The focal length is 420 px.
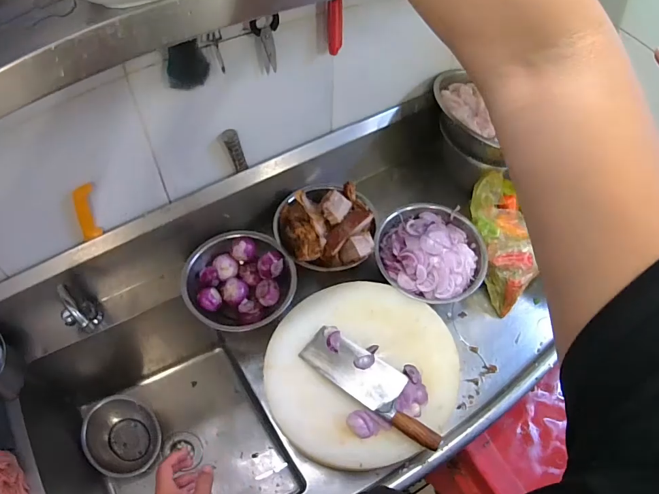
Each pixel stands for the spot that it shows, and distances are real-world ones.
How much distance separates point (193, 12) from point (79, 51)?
9.6cm

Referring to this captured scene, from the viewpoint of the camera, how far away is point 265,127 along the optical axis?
822 mm

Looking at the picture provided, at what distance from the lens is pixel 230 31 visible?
2.012 ft

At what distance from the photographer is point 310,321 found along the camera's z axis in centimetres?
79.2

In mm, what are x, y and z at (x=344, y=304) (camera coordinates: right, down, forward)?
(30, 111, 813)

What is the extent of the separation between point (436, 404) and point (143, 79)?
2.465 feet

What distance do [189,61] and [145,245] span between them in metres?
0.478

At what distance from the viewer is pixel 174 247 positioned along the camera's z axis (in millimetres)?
959

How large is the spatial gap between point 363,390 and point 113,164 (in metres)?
0.606

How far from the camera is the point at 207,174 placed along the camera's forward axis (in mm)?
829

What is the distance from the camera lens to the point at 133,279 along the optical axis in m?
0.891

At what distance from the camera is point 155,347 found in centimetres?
105.5

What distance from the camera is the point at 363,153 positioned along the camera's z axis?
105.6 centimetres

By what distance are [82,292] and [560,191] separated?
2.948ft

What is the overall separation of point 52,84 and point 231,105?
19.68 inches

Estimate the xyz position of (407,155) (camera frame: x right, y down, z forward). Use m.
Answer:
(0.214, -0.242, 1.107)

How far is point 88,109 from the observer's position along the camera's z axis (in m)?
0.572

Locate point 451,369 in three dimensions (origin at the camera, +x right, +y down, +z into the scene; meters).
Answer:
(0.231, 0.228, 0.735)
